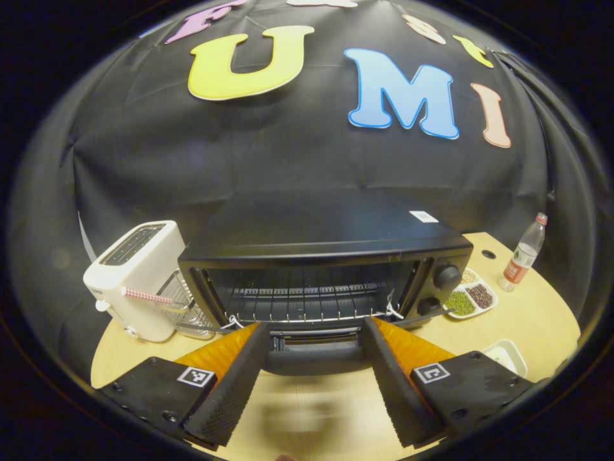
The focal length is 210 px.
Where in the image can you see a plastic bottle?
(524, 257)

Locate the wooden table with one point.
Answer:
[540, 314]

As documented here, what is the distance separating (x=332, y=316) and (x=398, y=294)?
0.12 meters

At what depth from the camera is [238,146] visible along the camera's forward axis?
418 mm

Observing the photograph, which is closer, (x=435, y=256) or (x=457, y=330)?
(x=435, y=256)

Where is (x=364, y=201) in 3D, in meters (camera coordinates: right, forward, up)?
(0.093, 0.318, 0.054)

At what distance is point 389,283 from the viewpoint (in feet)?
0.95

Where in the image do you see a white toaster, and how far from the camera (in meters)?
[137,278], 0.215 meters

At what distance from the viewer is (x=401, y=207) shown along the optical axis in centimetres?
29.2

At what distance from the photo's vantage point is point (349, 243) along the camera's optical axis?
0.641ft

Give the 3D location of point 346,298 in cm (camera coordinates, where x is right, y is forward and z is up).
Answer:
(6.9, 33.3, -13.4)

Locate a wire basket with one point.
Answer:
(185, 307)

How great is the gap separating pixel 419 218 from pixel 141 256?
1.348 ft

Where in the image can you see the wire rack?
[304, 300]

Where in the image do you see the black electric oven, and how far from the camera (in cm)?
[323, 242], 19.8 cm

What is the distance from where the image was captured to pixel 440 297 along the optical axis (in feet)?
0.75

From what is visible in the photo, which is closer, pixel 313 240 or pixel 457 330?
pixel 313 240

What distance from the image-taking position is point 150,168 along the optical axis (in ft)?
1.32

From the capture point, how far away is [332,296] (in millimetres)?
339

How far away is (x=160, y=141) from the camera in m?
0.37

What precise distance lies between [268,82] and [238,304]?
522 mm

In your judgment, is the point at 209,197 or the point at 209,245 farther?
the point at 209,197

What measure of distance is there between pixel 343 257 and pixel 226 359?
134 mm
